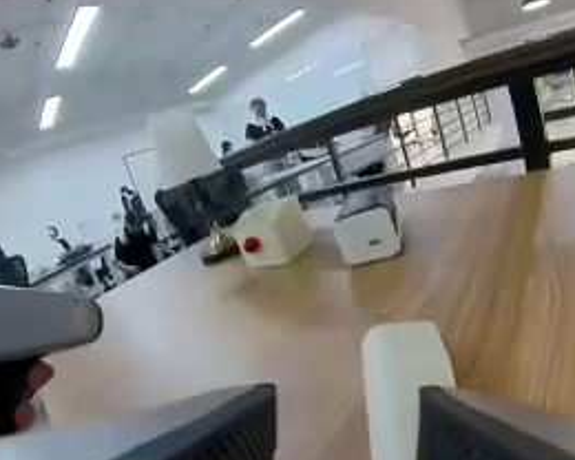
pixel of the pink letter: can't see any pink letter
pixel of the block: x=401, y=425
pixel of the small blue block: not in this picture
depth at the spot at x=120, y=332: 617 mm
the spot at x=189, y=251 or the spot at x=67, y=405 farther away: the spot at x=189, y=251
